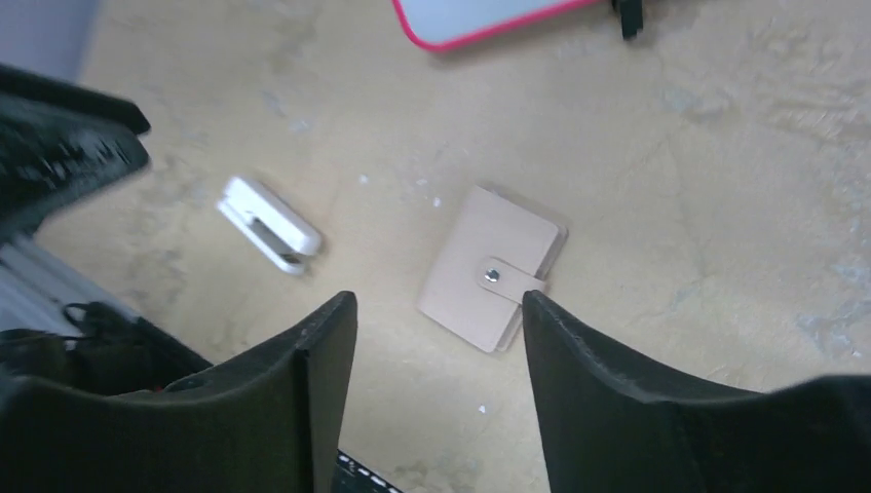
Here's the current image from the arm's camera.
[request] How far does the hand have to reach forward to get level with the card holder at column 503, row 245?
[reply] Along the gripper's pointing direction, the card holder at column 503, row 245 lies ahead of the fingertips by 132 mm.
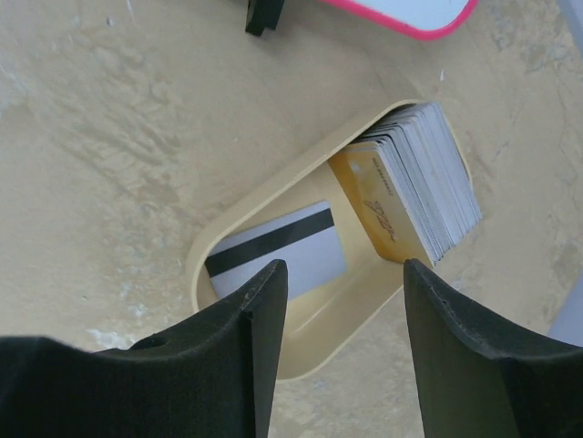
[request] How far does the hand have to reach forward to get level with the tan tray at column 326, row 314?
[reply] Along the gripper's pointing direction, the tan tray at column 326, row 314 lies ahead of the fingertips by 43 mm.
